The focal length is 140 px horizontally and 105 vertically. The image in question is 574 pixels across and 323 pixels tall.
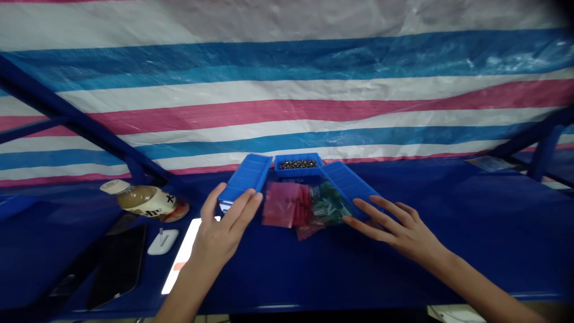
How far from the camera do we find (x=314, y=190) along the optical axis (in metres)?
0.39

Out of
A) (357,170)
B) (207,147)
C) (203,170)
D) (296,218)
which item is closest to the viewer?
(296,218)

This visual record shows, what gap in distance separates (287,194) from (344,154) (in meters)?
0.29

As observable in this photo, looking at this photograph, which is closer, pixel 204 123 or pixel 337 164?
pixel 337 164

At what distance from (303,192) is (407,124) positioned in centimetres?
40.8

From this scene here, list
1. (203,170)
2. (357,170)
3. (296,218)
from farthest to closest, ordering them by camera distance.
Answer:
(357,170) > (203,170) > (296,218)

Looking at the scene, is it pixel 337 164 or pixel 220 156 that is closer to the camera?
pixel 337 164

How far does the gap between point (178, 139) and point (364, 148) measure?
0.58 meters

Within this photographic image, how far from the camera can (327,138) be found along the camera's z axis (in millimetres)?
474

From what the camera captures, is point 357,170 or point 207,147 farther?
point 357,170

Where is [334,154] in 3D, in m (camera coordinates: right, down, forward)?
(0.170, -0.039, 0.499)

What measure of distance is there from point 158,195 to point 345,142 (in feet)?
1.76

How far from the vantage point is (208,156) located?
0.47 metres

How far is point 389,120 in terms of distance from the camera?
0.41 m

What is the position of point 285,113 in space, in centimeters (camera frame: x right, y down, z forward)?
(-0.3, -17.9, 39.1)

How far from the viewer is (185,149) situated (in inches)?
17.41

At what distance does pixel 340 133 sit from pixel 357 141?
68 millimetres

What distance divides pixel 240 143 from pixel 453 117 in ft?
2.02

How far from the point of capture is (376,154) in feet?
1.61

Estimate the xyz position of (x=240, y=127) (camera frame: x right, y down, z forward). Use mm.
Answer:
(-128, -131, 398)

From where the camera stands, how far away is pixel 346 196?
0.24m

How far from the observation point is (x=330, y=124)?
41.4 centimetres

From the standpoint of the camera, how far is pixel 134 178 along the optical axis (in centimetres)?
43.2
